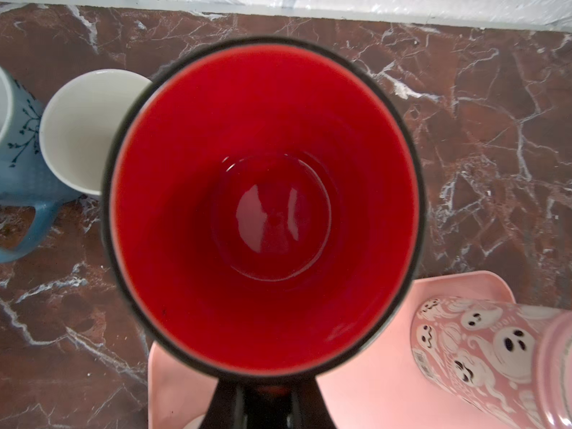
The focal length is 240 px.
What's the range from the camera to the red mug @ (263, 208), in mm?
142 mm

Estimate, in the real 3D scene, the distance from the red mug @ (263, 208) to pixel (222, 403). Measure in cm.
9.5 cm

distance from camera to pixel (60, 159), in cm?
15.4 cm

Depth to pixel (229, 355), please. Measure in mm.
67 mm

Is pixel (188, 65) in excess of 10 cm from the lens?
no

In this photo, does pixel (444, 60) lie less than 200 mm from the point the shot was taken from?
no

